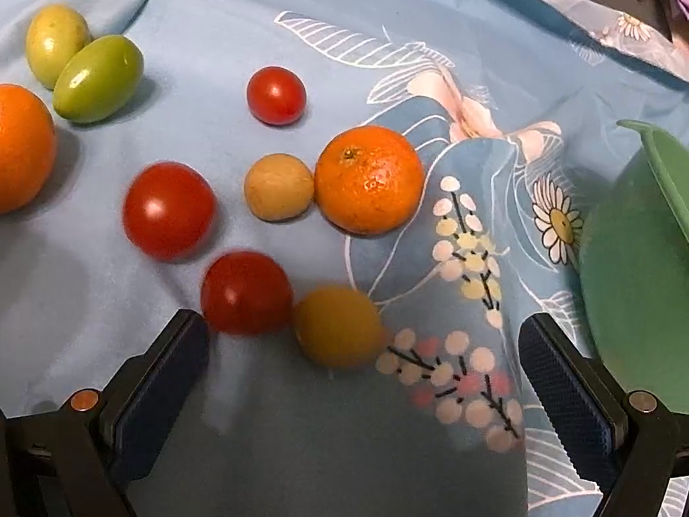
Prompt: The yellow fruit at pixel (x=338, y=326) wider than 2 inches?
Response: no

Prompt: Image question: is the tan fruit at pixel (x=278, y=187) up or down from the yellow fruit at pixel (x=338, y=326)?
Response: up

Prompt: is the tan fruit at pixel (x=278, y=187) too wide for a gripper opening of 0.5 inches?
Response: yes

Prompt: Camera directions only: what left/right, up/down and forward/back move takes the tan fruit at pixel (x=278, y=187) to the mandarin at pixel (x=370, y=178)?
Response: 1.3 inches to the right; 0.1 inches up; 0.1 inches forward

